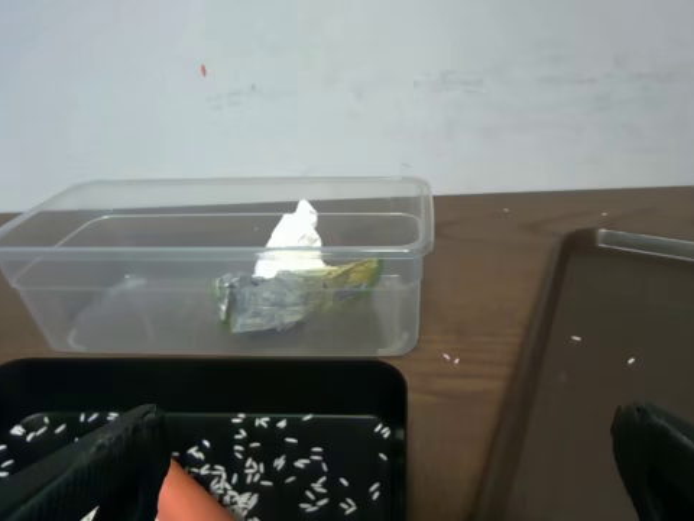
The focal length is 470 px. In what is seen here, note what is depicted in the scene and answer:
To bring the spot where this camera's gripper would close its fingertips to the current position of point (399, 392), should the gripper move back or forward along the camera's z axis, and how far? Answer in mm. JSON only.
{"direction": "forward", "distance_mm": 195}

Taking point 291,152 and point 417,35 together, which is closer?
point 417,35

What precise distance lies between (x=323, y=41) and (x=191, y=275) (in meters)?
0.337

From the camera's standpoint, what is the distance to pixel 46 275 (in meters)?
0.351

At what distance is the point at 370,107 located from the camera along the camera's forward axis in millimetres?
567

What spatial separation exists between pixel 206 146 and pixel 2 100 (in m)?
0.233

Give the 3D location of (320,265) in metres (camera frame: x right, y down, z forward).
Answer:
(-0.016, 0.003, 0.310)

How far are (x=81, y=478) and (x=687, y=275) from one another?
48.9cm

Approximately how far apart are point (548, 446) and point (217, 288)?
0.239 meters

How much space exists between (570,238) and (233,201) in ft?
1.144

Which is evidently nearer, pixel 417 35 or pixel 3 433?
pixel 3 433

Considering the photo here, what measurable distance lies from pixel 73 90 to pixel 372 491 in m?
0.563

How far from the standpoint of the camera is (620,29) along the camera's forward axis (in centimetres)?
50.4

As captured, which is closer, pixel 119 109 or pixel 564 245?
pixel 564 245

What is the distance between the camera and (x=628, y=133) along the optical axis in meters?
0.561

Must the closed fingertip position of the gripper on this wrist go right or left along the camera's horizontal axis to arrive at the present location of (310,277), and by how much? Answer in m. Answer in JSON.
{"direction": "left", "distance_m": 0.032}

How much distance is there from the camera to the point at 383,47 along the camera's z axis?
532 mm

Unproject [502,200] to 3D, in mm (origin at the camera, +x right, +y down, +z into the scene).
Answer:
(201, -77, 588)

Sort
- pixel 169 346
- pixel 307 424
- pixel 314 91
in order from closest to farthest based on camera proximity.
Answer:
pixel 307 424
pixel 169 346
pixel 314 91

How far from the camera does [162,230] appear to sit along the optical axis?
459mm

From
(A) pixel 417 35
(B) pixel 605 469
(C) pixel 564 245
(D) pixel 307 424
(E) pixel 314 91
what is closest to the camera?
(B) pixel 605 469

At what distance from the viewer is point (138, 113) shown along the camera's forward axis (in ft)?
1.925

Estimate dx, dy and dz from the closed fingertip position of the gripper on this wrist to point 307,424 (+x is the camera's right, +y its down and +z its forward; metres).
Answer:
(-0.034, 0.072, 0.211)

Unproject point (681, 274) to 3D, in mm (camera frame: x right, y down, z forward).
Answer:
(315, 13, 410)

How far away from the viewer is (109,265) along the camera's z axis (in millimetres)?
337

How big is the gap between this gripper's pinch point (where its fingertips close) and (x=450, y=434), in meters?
0.217

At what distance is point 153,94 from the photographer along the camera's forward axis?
57.5 centimetres
